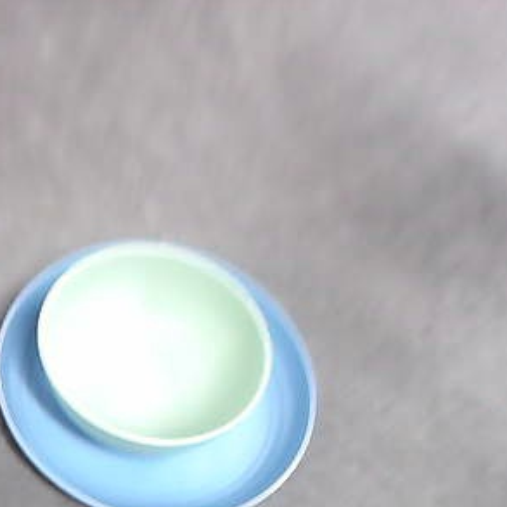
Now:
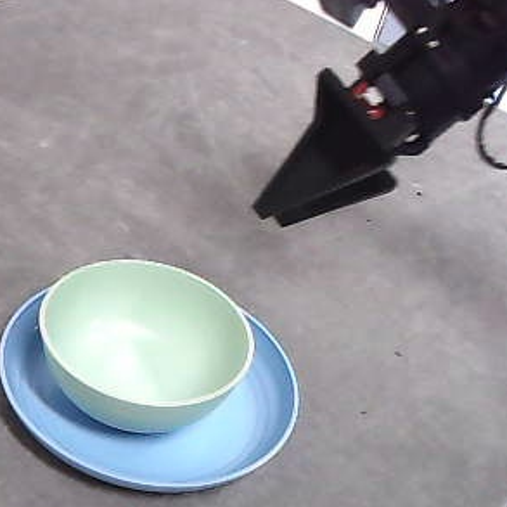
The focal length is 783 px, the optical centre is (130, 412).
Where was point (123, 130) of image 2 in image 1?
[138, 32]
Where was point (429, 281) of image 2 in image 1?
[470, 236]
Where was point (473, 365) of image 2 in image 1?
[506, 347]
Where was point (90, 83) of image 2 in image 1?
out of view
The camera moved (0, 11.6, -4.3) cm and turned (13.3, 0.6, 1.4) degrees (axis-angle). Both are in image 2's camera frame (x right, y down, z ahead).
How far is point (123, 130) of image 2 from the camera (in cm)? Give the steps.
Match in image 1: (138, 32)
Lens distortion: small
With the camera's turn undone = (138, 32) rotated by (-13.3, -0.6, -1.4) degrees = (123, 237)
Parallax in y = 237 - 130 = 107 px
Pixels from centre = 237 - 412 = -175 px
Depth = (focal length * move down - pixels from centre * move ahead) / parallax = (783 * 11.6 - (-175) * (-4.3)) / 107 = (9082.8 - 752.5) / 107 = 8330.3 / 107 = 77.9 cm
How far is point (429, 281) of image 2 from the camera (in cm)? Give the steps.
Match in image 1: (470, 236)
Lens distortion: small
With the camera's turn undone = (470, 236) rotated by (-13.3, -0.6, -1.4) degrees = (450, 413)
Parallax in y = 413 - 281 = 132 px
Pixels from centre = 413 - 412 = 1 px
Depth = (focal length * move down - pixels from centre * move ahead) / parallax = (783 * 11.6 - 1 * (-4.3)) / 132 = (9082.8 - (-4.3)) / 132 = 9087.1 / 132 = 68.8 cm
